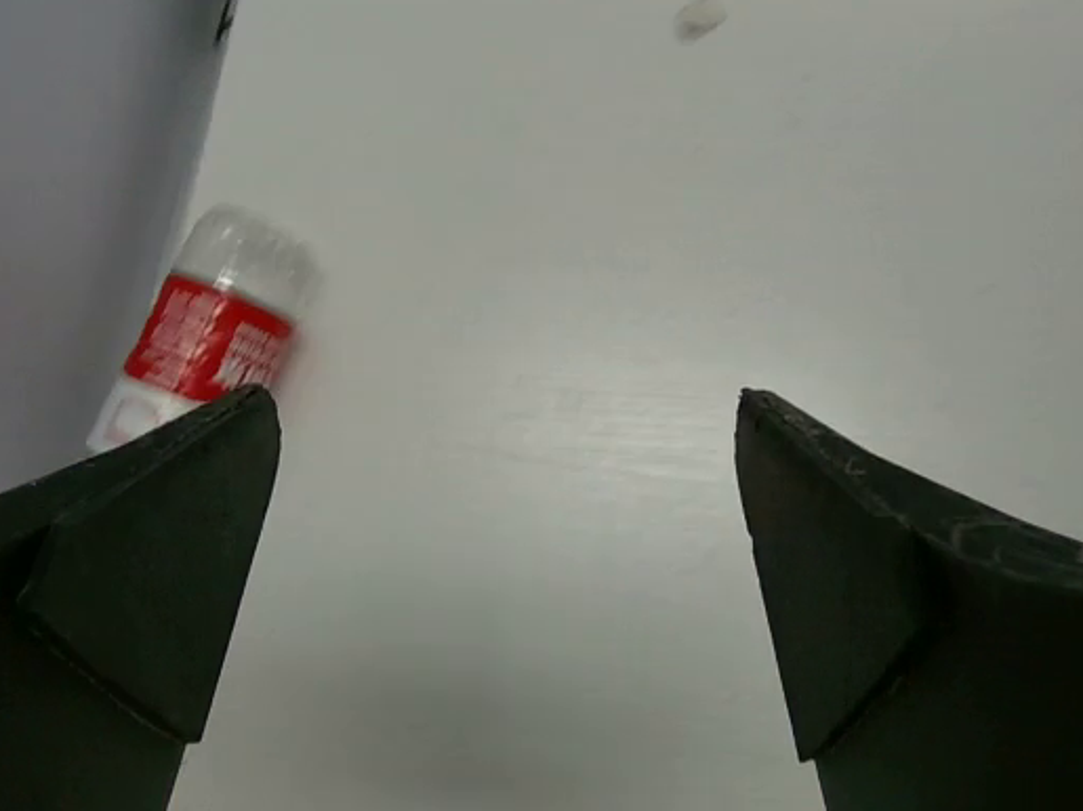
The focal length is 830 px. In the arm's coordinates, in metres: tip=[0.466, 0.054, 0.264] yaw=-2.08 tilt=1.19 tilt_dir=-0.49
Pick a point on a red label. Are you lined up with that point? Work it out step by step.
Red label: at (209, 343)
Spot straight below the gripper: (543, 509)
Gap right in the image ≈ -0.146 m
Gap up in the image ≈ 0.066 m
Image right, in the arm's axes = (cos(yaw), sin(yaw)) = (cos(-2.08), sin(-2.08)) = (-0.487, -0.873)
Image up, in the arm's axes = (-sin(yaw), cos(yaw)) = (0.873, -0.487)
Move = gap right · image right + gap up · image up = -0.146 · (-0.487, -0.873) + 0.066 · (0.873, -0.487) = (0.129, 0.095) m
Goal = tip + move = (0.466, 0.054) + (0.129, 0.095) = (0.595, 0.149) m
Length of the move = √(0.129² + 0.095²) = 0.160 m
Lined up (within 0.02 m)? 0.160 ≥ 0.02, so no
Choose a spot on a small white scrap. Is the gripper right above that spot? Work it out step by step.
Small white scrap: at (701, 17)
Spot straight below the gripper: (543, 509)
Gap right in the image ≈ 0.088 m
Gap up in the image ≈ 0.269 m
Image right, in the arm's axes = (cos(yaw), sin(yaw)) = (cos(-2.08), sin(-2.08)) = (-0.487, -0.873)
Image up, in the arm's axes = (-sin(yaw), cos(yaw)) = (0.873, -0.487)
Move = gap right · image right + gap up · image up = 0.088 · (-0.487, -0.873) + 0.269 · (0.873, -0.487) = (0.192, -0.208) m
Goal = tip + move = (0.466, 0.054) + (0.192, -0.208) = (0.658, -0.154) m
Length of the move = √(0.192² + (-0.208)²) = 0.283 m
Lined up (within 0.02 m)? 0.283 ≥ 0.02, so no
